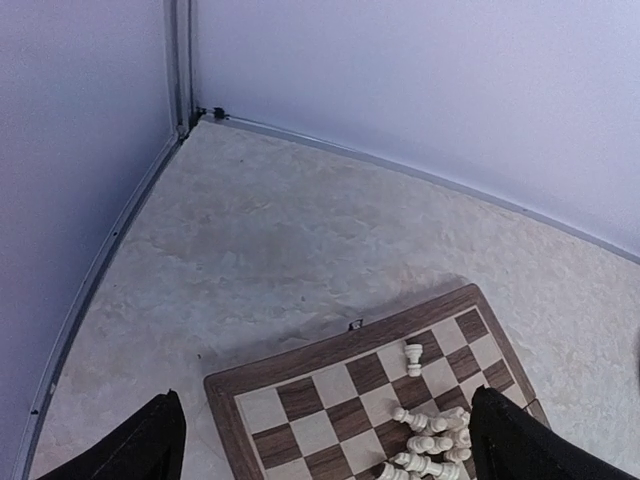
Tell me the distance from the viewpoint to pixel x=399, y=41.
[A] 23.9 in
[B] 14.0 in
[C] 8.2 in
B
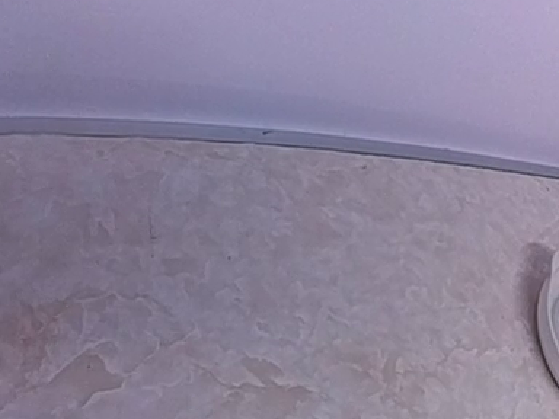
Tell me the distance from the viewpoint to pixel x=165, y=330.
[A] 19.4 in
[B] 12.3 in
B
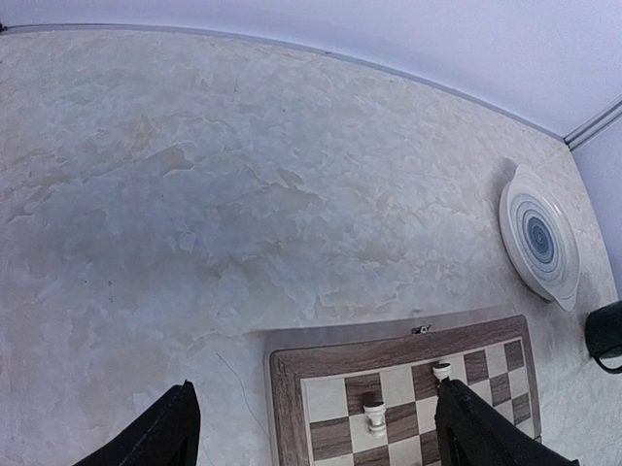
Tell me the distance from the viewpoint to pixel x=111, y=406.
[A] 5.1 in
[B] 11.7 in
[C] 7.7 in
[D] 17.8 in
C
